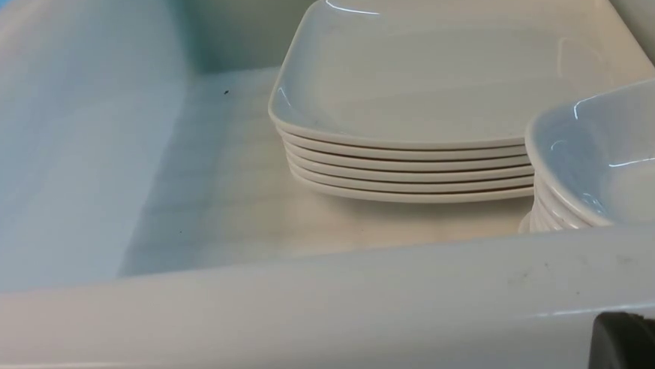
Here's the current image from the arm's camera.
1. Say whether the point at (53,116) sits closer to the lens than the point at (422,61) does.
yes
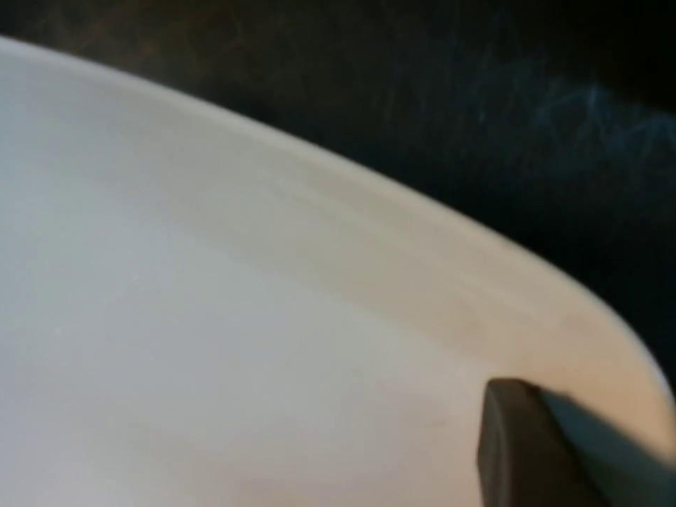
2. Say whether the point at (146,379) sits closer to the lens than the point at (583,296) does.
no
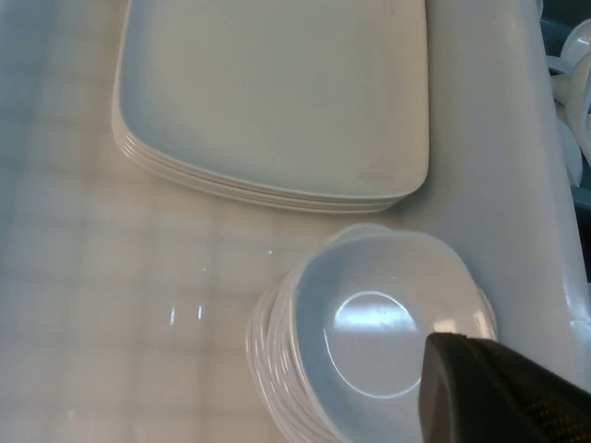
3. Say whether the point at (79,81) sits closer to the lens than the point at (507,279) does.
no
